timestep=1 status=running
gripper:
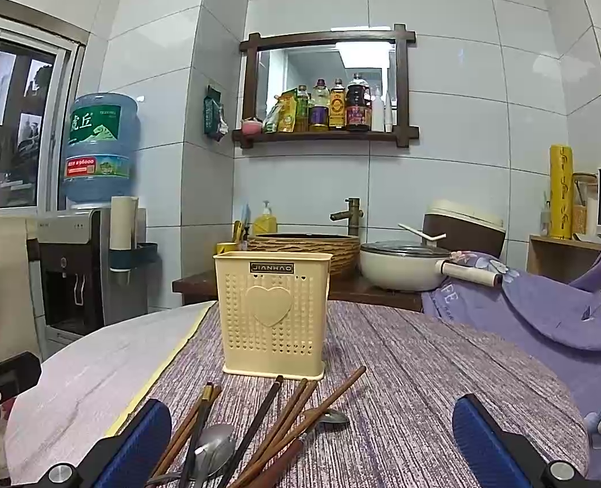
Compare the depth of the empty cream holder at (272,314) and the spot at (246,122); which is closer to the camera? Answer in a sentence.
Between the empty cream holder at (272,314) and the spot at (246,122), the one closer to the camera is the empty cream holder at (272,314).
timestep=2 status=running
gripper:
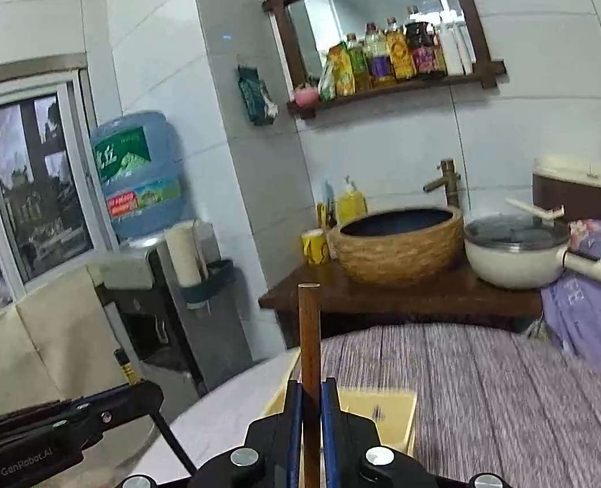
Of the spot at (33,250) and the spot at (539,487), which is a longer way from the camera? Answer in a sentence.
Between the spot at (33,250) and the spot at (539,487), the object deeper in the scene is the spot at (33,250).
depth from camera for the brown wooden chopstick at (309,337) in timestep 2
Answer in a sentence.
Measured from the camera, the brown wooden chopstick at (309,337) in timestep 2 is 0.111 meters away.
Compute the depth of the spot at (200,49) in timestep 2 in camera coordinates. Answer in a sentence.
Judging by eye, the spot at (200,49) in timestep 2 is 0.945 meters from the camera.
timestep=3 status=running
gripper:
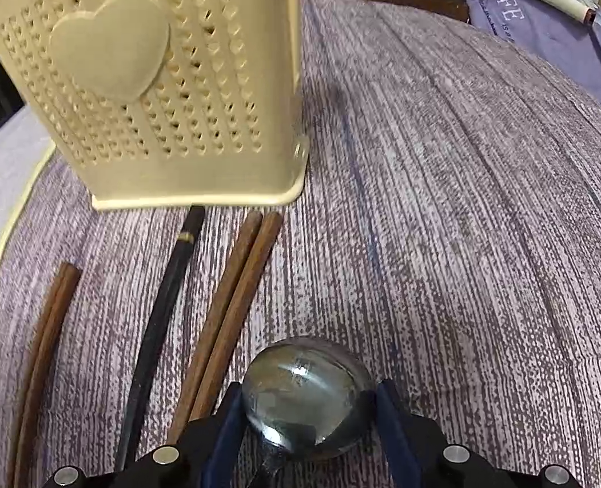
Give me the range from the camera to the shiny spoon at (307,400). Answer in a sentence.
Relative to the camera, the shiny spoon at (307,400) sits at a depth of 0.105 meters.
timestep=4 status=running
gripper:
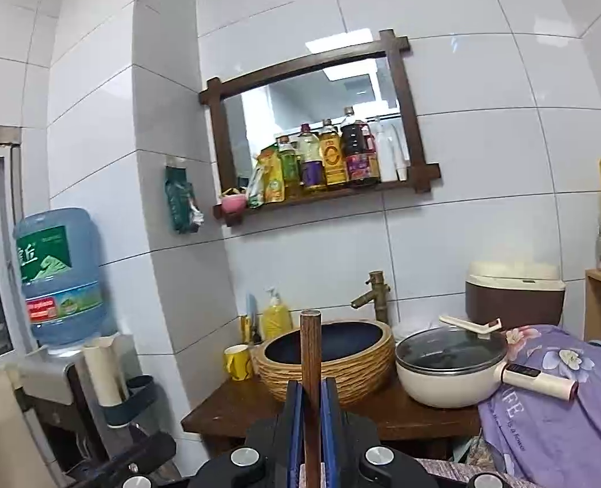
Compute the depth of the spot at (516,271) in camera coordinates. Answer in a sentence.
From the lens, the spot at (516,271) is about 0.817 meters away.
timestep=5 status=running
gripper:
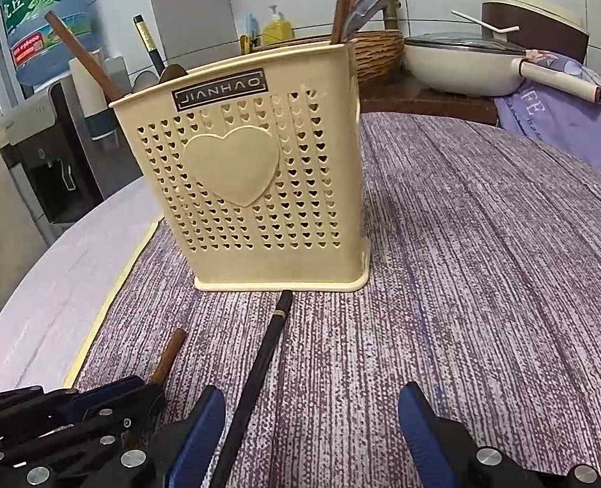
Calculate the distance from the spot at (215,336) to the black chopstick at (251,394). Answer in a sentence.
As the crow flies, the spot at (215,336) to the black chopstick at (251,394) is 0.056 meters.
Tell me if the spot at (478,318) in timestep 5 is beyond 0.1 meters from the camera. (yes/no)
Yes
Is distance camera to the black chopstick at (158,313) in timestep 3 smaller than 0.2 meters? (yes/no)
Yes
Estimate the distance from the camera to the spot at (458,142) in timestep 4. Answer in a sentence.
The camera's distance to the spot at (458,142) in timestep 4 comes out to 1.028 meters.
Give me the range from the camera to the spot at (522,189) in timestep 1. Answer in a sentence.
The spot at (522,189) in timestep 1 has a depth from the camera of 1.240 meters.
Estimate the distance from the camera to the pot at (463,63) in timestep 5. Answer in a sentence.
The pot at (463,63) in timestep 5 lies at roughly 0.579 meters from the camera.
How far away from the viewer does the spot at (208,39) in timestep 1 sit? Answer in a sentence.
Looking through the camera, the spot at (208,39) in timestep 1 is about 1.213 meters away.
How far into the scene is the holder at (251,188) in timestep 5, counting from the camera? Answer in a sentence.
The camera sees the holder at (251,188) in timestep 5 at a depth of 0.199 meters.
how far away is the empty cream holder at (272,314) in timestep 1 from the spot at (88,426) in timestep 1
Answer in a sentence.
The spot at (88,426) in timestep 1 and the empty cream holder at (272,314) in timestep 1 are 0.252 meters apart.
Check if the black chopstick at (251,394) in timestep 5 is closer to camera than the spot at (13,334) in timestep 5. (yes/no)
Yes
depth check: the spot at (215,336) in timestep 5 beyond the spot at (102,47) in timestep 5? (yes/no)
No
